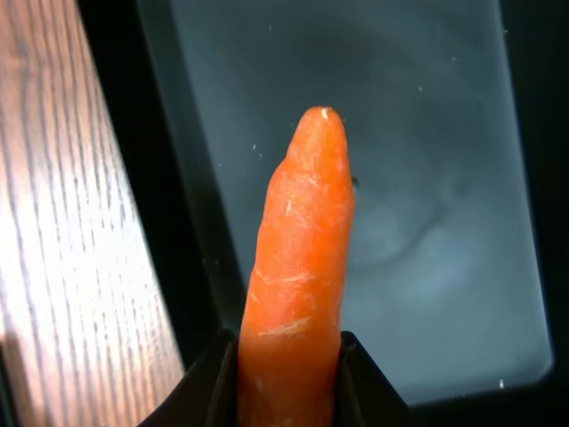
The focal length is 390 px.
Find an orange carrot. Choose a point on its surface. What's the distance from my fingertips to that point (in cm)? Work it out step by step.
Where the fingertips would meet: pixel (281, 351), depth ≈ 9.5 cm
Orange carrot: pixel (291, 320), depth ≈ 7.8 cm
Ahead = object depth - fingertip depth = 7.8 - 9.5 = -1.7 cm
Right of the fingertips ≈ 0.2 cm
Down from the fingertips ≈ -1.2 cm
Straight-line distance = √(ahead² + right² + down²) = √((-1.7)² + 0.2² + (-1.2)²) = 2.1 cm
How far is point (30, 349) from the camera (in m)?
0.223
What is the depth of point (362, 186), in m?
0.197
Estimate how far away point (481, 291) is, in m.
0.200
